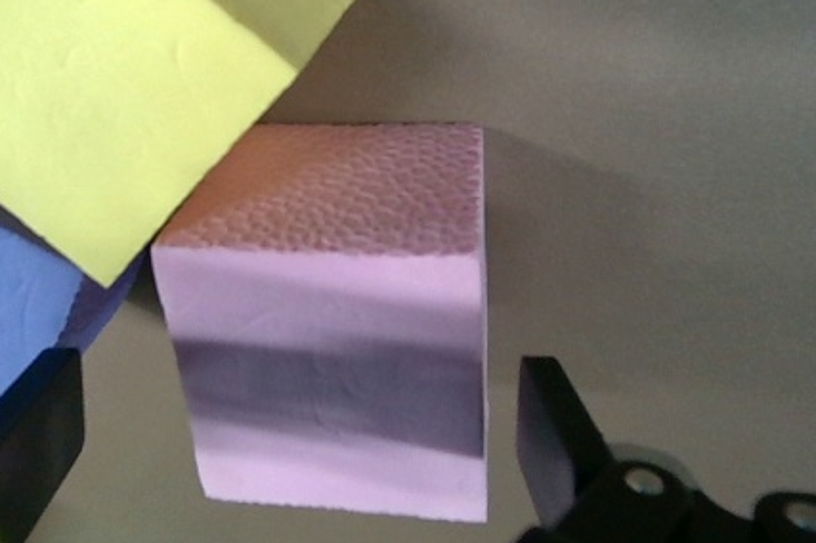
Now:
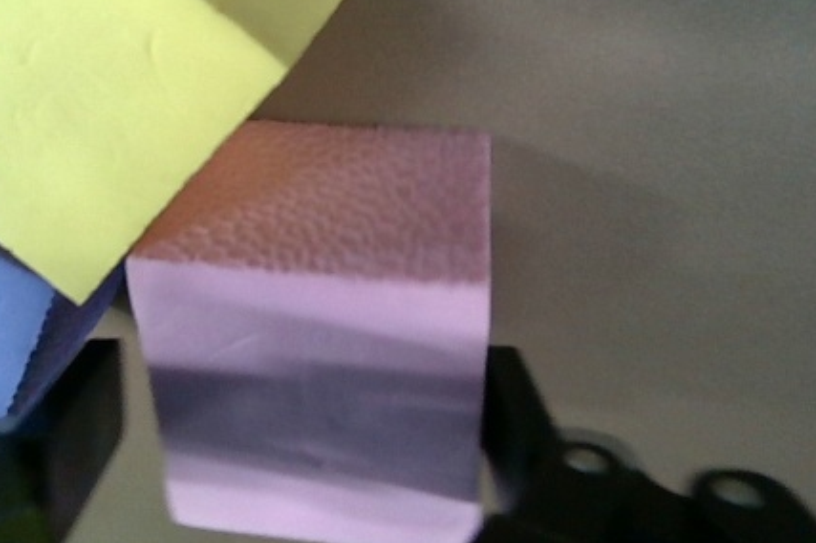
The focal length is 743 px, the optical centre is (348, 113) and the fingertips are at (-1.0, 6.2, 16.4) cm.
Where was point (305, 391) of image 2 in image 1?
[318, 362]
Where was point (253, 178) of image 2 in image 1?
[264, 173]
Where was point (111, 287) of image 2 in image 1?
[134, 272]
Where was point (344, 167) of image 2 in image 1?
[347, 160]
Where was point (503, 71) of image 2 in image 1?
[493, 76]
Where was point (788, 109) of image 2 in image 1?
[755, 112]
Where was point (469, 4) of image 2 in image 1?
[461, 15]
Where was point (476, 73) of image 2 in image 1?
[469, 77]
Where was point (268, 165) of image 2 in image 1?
[277, 161]
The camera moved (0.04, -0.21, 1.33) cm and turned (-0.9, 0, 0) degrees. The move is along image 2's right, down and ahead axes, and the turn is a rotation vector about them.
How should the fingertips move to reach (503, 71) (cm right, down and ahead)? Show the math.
In image 1: (493, 76)
Lens distortion: small
Corrected for the turn = (493, 76) rotated by (0.9, 0, 0) degrees = (493, 64)
Disparity in x = 493 - 503 = -10 px
Pixels from centre = 493 - 348 = 145 px
Depth = (focal length * move right - pixels from centre * move ahead) / disparity = (743 * 0.04 - 145 * 1.33) / (-10) = (29.72 - 192.85) / (-10) = -163.13 / (-10) = 16.3 cm
Right of the camera = (x - centre x) * depth / focal length = (503 - 348) * 16.3 / 743 = 3.4 cm
Down from the camera = (y - centre y) * depth / focal length = (71 - 113) * 16.3 / 743 = -0.9 cm
From the fingertips = (right, down, depth) - fingertips = (3.4, -0.9, 16.3) - (-1.0, 6.2, 16.4) = (4.4, -7.1, -0.1) cm
Between the fingers? no
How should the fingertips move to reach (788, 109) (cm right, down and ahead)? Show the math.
In image 1: (755, 112)
Lens distortion: small
Corrected for the turn = (755, 112) rotated by (0.9, 0, 0) degrees = (755, 100)
Disparity in x = 755 - 788 = -33 px
Pixels from centre = 755 - 348 = 407 px
Depth = (focal length * move right - pixels from centre * move ahead) / disparity = (743 * 0.04 - 407 * 1.33) / (-33) = (29.72 - 541.31) / (-33) = -511.59 / (-33) = 15.5 cm
Right of the camera = (x - centre x) * depth / focal length = (788 - 348) * 15.5 / 743 = 9.2 cm
Down from the camera = (y - centre y) * depth / focal length = (109 - 113) * 15.5 / 743 = -0.1 cm
From the fingertips = (right, down, depth) - fingertips = (9.2, -0.1, 15.5) - (-1.0, 6.2, 16.4) = (10.2, -6.3, -0.9) cm
Between the fingers? no
